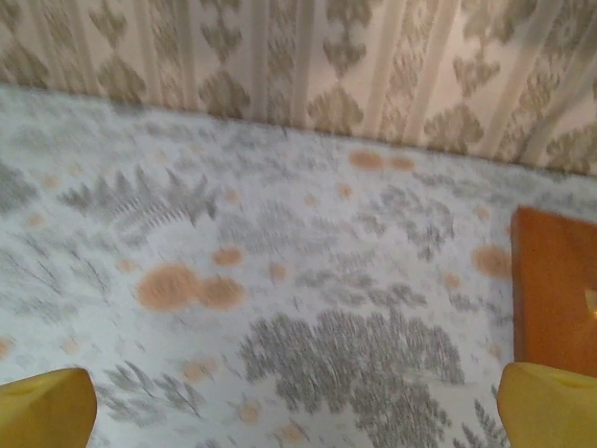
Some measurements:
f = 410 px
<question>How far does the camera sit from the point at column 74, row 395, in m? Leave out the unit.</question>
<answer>0.086</answer>
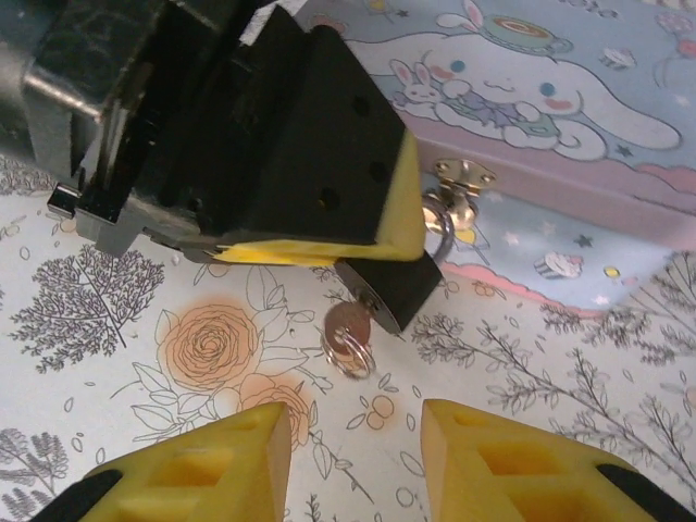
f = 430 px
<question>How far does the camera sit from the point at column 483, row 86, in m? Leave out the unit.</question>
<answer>0.157</answer>
